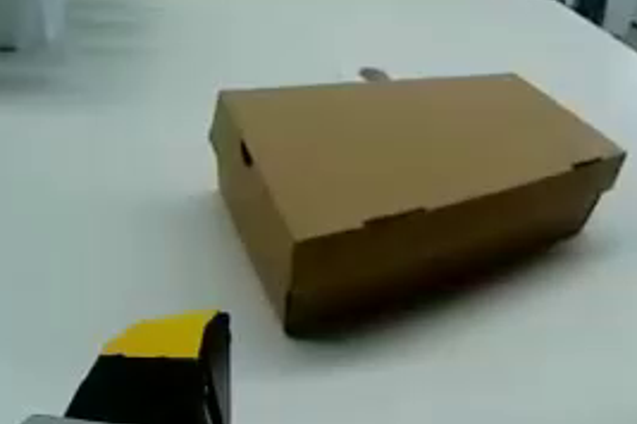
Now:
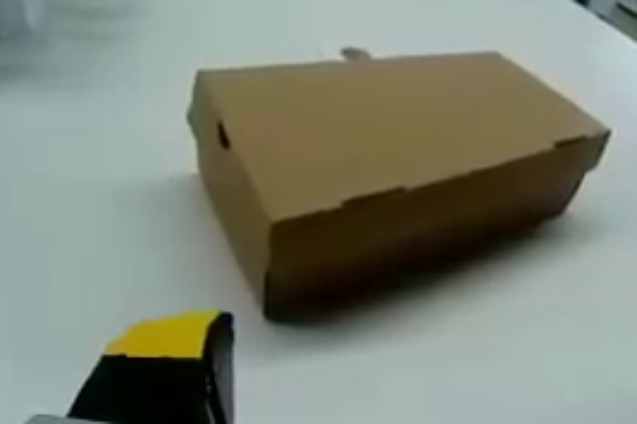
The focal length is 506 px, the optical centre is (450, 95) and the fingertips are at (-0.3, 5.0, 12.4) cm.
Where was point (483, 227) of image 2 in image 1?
[500, 247]
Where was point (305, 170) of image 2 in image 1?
[328, 189]
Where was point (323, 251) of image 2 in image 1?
[345, 270]
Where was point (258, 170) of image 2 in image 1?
[281, 189]
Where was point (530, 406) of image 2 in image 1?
[543, 421]
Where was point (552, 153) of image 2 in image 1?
[569, 175]
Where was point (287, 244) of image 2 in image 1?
[310, 263]
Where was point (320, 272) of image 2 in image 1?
[342, 291]
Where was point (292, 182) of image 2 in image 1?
[314, 201]
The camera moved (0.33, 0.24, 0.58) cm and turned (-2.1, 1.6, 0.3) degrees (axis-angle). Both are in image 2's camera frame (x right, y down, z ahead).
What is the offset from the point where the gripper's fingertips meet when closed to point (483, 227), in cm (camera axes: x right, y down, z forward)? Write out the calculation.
Same point in image 1: (500, 247)
Lens distortion: small
Corrected for the turn = (500, 247) rotated by (2.1, -1.6, -0.3) degrees = (486, 226)
Parallax in x = 486 - 483 = 3 px, too small to triangulate
Depth by eye ≈ 36.8 cm
Right of the camera ≈ 2.4 cm
Down from the camera ≈ 9.9 cm
From the fingertips = (right, down, depth) - fingertips = (2.4, 9.9, 36.8) - (-0.3, 5.0, 12.4) = (2.7, 4.9, 24.4) cm
Between the fingers? no
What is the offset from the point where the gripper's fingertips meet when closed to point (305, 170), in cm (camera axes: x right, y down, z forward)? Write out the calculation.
Same point in image 1: (328, 189)
Lens distortion: small
Corrected for the turn = (328, 189) rotated by (2.1, -1.6, -0.3) degrees = (314, 171)
Parallax in x = 314 - 305 = 9 px, too small to triangulate
Depth by eye ≈ 26.8 cm
Right of the camera ≈ -8.0 cm
Down from the camera ≈ 4.1 cm
From the fingertips = (right, down, depth) - fingertips = (-8.0, 4.1, 26.8) - (-0.3, 5.0, 12.4) = (-7.7, -0.9, 14.4) cm
Between the fingers? no
